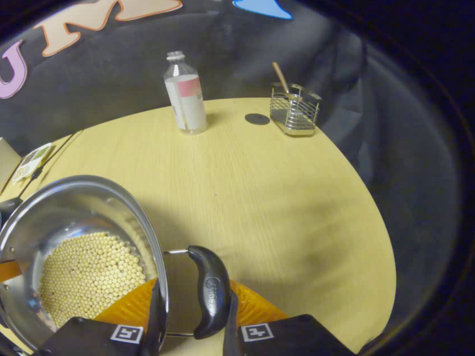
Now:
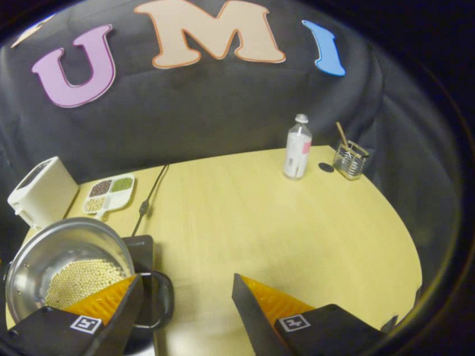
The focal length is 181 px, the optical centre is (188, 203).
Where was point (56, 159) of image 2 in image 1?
[0, 139]
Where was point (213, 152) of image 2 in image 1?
[120, 114]
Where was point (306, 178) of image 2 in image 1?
[210, 132]
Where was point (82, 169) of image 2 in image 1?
[23, 143]
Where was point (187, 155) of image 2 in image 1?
[96, 119]
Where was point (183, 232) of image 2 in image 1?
hidden
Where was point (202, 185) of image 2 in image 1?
[90, 148]
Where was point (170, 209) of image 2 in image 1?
[56, 174]
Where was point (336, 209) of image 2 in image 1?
[227, 178]
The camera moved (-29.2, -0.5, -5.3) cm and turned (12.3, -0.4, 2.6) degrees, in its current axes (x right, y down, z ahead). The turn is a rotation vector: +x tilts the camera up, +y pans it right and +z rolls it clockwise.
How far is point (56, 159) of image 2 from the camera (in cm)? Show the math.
Match in image 1: (0, 139)
Lens distortion: too large to triangulate
Depth by eye ≈ 43.5 cm
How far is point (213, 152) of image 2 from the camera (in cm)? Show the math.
Match in image 1: (120, 114)
Lens distortion: too large to triangulate
Depth by eye ≈ 56.0 cm
